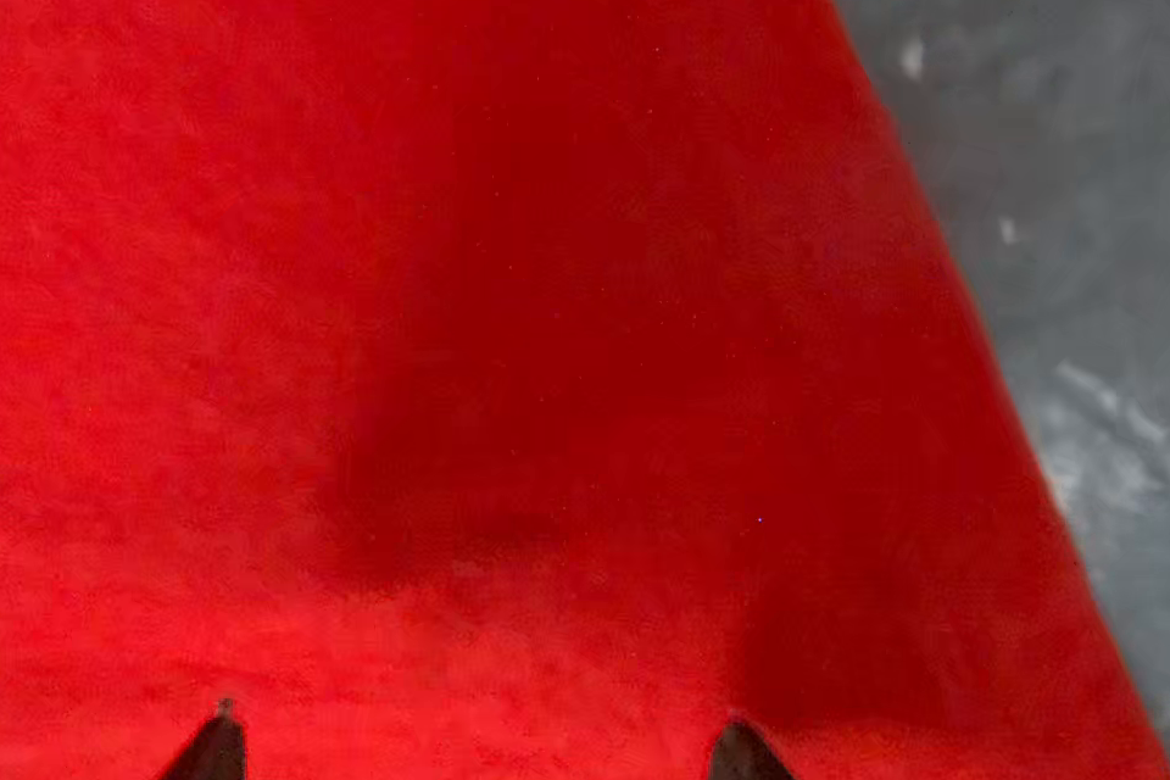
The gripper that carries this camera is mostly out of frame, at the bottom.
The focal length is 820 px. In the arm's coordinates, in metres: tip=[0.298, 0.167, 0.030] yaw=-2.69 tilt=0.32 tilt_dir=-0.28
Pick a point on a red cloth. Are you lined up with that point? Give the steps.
Red cloth: at (482, 722)
Spot straight below the gripper: (506, 653)
Offset right in the image ~ -0.003 m
Offset up in the image ~ -0.011 m
Image right, in the arm's axes = (cos(yaw), sin(yaw)) = (cos(-2.69), sin(-2.69)) = (-0.900, -0.436)
Image up, in the arm's axes = (-sin(yaw), cos(yaw)) = (0.436, -0.900)
Move = offset right * image right + offset up * image up = -0.003 * (-0.900, -0.436) + (-0.011) * (0.436, -0.900) = (-0.002, 0.011) m
Target = tip + move = (0.298, 0.167) + (-0.002, 0.011) = (0.296, 0.178) m
Length of the move = sqrt((-0.002)**2 + 0.011**2) = 0.011 m
Lined up (within 0.02 m)? 0.011 < 0.02, so yes
